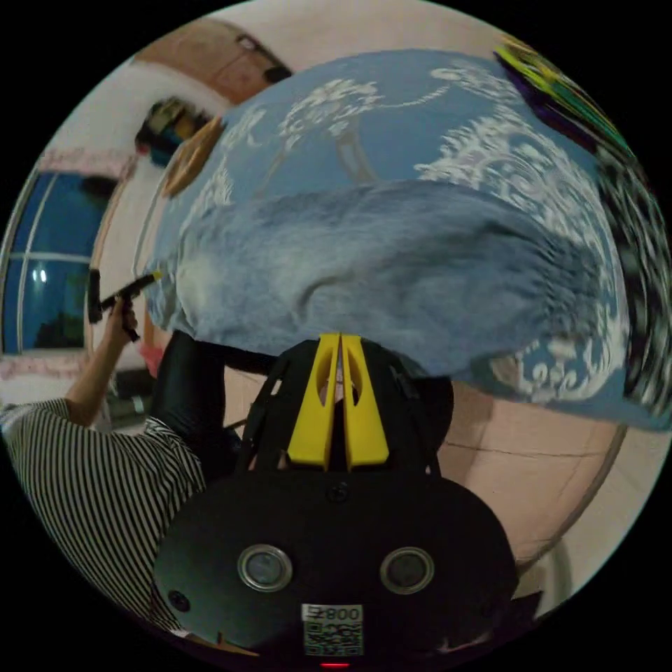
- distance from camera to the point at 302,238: 27 cm.
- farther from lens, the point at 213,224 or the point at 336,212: The point at 213,224.
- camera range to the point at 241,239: 34 cm.
